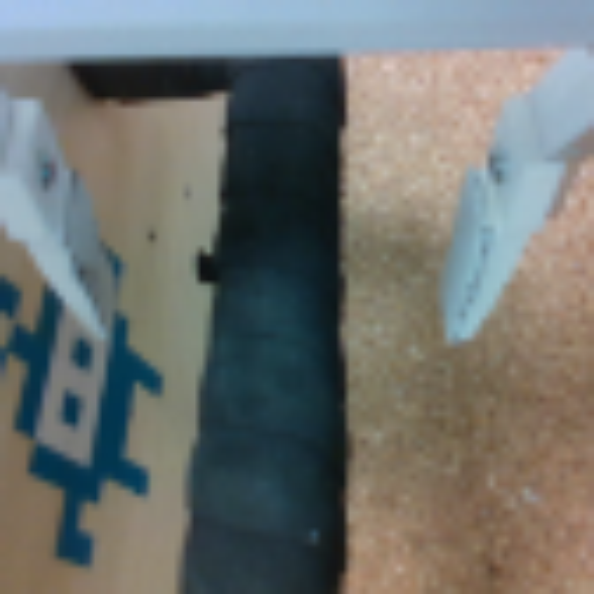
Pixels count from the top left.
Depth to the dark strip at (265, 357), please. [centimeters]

Close to 14.3 cm.

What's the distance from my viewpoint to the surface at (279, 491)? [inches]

About 5.2 in from the camera.

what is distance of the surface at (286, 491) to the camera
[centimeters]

It's roughly 13.2 cm from the lens.

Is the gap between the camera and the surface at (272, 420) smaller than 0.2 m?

yes

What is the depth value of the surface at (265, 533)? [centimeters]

Its depth is about 12.9 cm.

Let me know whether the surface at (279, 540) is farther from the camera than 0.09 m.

yes

